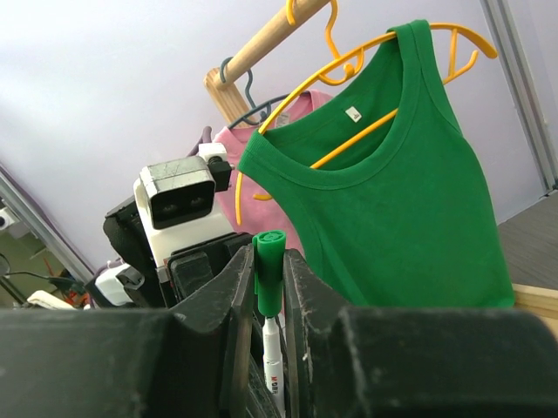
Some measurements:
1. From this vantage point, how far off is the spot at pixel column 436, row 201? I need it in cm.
44.1 cm
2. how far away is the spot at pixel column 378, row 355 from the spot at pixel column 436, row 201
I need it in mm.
457 mm
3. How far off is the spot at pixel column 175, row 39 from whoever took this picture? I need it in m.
0.653 m
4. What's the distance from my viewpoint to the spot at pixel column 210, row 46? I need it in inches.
26.2 in
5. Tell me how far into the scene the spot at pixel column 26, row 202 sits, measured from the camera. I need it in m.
0.690 m
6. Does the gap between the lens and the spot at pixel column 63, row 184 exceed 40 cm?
yep
